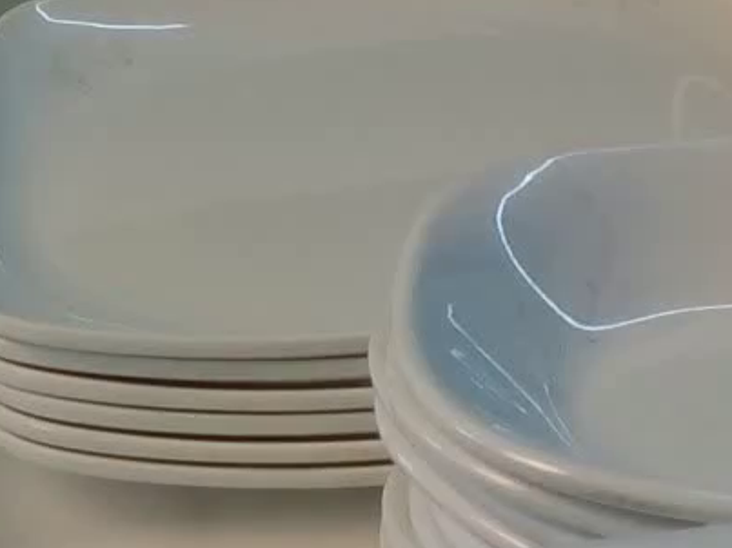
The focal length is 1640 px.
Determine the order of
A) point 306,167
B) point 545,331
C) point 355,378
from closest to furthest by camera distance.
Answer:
point 545,331, point 355,378, point 306,167

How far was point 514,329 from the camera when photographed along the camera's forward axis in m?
0.292

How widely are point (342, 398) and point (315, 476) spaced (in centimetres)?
2.3

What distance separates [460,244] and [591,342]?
28mm

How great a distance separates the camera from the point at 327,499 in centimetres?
39.4

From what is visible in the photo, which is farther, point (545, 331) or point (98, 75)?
point (98, 75)

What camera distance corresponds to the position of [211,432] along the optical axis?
0.366m

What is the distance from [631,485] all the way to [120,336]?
0.492ft

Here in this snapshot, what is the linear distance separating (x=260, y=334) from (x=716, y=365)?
0.347 ft

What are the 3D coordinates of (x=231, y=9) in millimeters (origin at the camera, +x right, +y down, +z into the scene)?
(-43, -85, 537)

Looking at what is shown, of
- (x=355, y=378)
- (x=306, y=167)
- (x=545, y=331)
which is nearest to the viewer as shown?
(x=545, y=331)

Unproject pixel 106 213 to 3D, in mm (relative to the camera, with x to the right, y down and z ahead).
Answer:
(-67, -16, 425)

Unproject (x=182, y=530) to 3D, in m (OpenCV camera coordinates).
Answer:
(-0.043, 0.062, 0.391)

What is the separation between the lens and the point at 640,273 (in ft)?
1.021

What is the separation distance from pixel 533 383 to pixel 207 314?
118 mm

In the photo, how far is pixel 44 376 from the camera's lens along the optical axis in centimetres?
36.2

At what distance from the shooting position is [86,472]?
0.375 meters

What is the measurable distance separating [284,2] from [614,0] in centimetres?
10.1

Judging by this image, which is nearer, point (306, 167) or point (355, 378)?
point (355, 378)

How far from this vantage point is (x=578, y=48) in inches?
19.75

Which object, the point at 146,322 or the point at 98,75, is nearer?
the point at 146,322

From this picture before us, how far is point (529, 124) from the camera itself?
1.511ft

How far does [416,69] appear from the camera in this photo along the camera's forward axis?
0.497m
